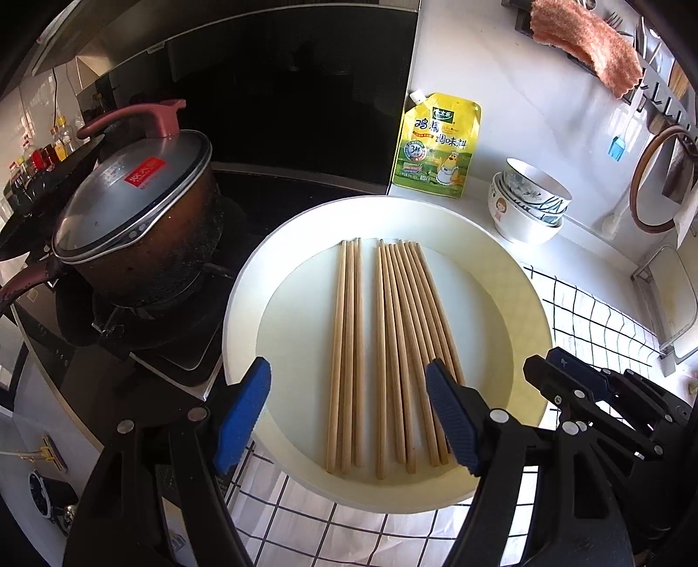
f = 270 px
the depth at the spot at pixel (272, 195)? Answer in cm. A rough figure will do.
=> Estimated at 40 centimeters.
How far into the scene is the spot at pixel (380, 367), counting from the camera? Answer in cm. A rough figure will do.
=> Its depth is about 23 centimeters.
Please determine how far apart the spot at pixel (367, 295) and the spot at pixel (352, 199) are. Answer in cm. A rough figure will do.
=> approx 10 centimeters
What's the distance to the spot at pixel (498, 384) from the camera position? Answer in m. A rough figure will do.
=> It's about 0.23 meters away.
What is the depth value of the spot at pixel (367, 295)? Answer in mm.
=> Around 272 millimeters.
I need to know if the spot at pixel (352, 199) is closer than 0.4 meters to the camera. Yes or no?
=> Yes.
